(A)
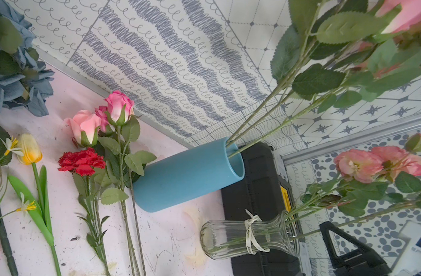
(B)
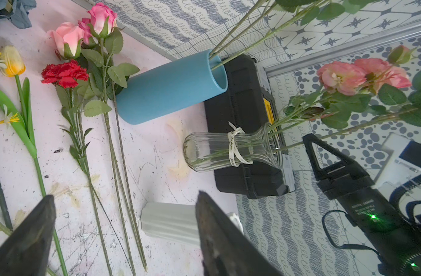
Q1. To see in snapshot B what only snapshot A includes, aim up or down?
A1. up

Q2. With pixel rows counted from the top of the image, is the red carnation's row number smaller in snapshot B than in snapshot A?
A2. yes

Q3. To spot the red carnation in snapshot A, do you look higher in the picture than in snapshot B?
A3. no

